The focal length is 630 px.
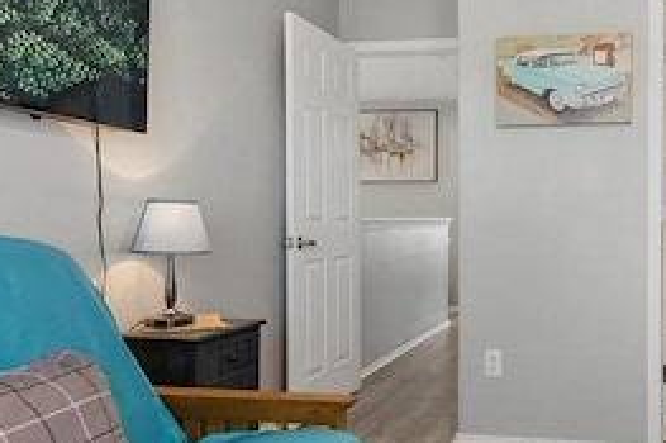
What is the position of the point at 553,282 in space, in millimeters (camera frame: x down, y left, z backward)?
(282, -1023, -2749)

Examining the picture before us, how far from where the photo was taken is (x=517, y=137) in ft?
9.24

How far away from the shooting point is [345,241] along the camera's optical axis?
3799 millimetres

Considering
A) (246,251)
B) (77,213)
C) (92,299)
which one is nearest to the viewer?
(92,299)

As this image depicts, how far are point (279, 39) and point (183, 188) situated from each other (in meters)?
1.10

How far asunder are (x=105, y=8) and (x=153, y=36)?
345 mm

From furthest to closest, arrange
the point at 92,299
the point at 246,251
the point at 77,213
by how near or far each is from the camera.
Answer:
1. the point at 246,251
2. the point at 77,213
3. the point at 92,299

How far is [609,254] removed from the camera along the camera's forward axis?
2.63m

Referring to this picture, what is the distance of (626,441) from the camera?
2572mm

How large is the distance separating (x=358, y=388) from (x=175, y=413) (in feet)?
7.06

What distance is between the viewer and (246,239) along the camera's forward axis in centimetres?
324

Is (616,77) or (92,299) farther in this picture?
(616,77)

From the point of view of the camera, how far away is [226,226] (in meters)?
3.11

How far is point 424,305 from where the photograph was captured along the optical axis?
5.65m

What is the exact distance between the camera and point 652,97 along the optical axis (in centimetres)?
252

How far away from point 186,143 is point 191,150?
0.04 m

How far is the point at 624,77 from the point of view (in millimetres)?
2562

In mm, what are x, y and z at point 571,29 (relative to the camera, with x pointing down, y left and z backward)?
(-884, -1087, -2701)

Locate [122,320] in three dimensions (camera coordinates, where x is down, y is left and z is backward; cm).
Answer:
(35, 67, -250)

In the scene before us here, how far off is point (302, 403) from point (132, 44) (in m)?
1.38

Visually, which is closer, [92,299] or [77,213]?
[92,299]

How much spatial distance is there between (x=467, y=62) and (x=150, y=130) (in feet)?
4.47

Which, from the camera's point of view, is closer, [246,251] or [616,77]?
[616,77]
